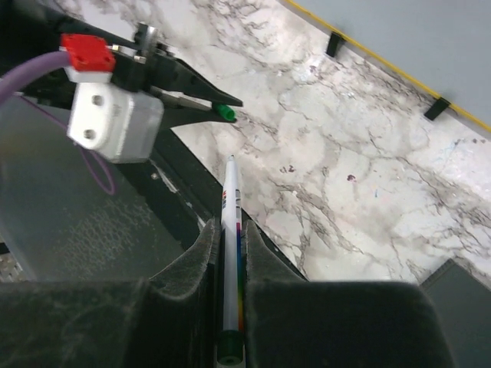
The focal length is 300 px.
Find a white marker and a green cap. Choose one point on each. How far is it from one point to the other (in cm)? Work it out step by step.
White marker: pixel (231, 337), depth ~ 8.7 cm
Green cap: pixel (224, 110), depth ~ 28.7 cm
Offset in the image plane ~ 11.8 cm
Depth offset = 28.7 - 8.7 = 20.0 cm
Distance = sqrt(offset in the image plane**2 + depth offset**2) = sqrt(11.8**2 + 20.0**2) = 23.2 cm
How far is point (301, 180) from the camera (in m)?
0.410
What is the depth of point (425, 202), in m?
0.351
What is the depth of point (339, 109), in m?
0.385
